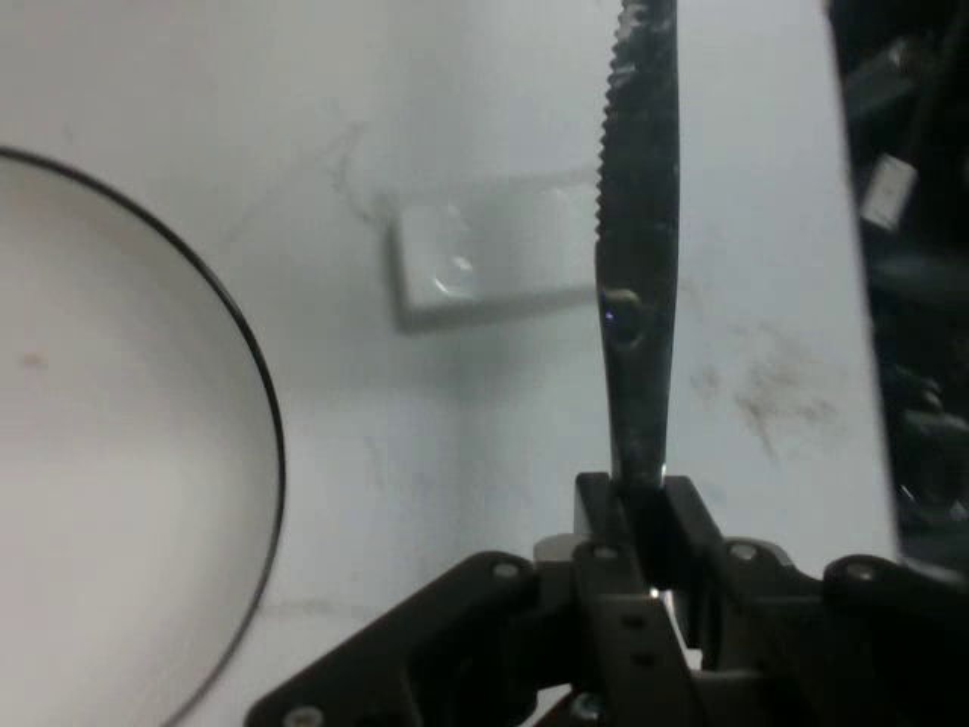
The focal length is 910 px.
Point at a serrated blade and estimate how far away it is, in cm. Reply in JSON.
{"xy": [638, 243], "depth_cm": 16.4}
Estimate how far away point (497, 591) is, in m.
0.13
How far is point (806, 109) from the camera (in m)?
0.28
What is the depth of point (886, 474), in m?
0.29
